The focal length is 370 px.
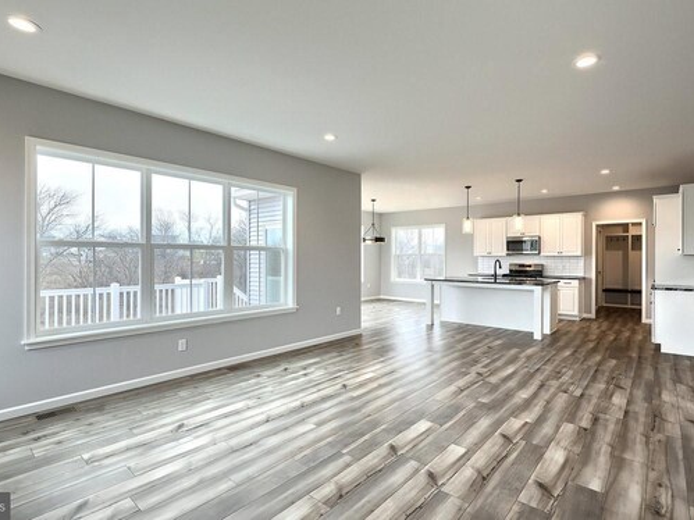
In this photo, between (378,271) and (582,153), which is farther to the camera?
(378,271)

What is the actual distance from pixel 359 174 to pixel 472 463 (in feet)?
15.9

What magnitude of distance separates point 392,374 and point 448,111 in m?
2.81

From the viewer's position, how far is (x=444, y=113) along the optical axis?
3.57 meters

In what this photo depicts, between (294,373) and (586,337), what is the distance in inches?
186

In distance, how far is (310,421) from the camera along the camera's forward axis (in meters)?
2.95

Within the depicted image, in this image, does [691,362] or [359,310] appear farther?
[359,310]

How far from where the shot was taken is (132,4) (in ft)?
7.13

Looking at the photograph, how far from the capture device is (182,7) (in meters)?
2.18

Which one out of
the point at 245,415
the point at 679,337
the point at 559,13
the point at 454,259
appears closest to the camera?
the point at 559,13

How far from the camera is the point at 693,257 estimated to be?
5.06 meters

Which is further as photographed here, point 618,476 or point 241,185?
point 241,185

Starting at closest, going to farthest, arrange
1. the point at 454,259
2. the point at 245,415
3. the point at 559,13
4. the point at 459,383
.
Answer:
the point at 559,13 → the point at 245,415 → the point at 459,383 → the point at 454,259

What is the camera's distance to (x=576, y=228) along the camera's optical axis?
24.6 feet

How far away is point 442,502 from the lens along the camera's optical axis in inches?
75.9

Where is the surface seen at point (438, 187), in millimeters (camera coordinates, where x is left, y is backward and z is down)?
(-1840, -7219, -1447)

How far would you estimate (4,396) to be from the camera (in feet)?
10.2

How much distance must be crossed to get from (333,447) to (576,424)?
1884mm

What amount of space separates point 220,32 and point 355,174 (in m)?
3.92

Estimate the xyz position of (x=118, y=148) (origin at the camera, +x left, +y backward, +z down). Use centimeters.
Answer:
(217, -370, -107)

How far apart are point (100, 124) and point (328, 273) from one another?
10.8 feet

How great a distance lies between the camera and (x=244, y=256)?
16.0 feet

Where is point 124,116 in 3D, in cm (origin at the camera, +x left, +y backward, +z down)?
(214, -374, -140)
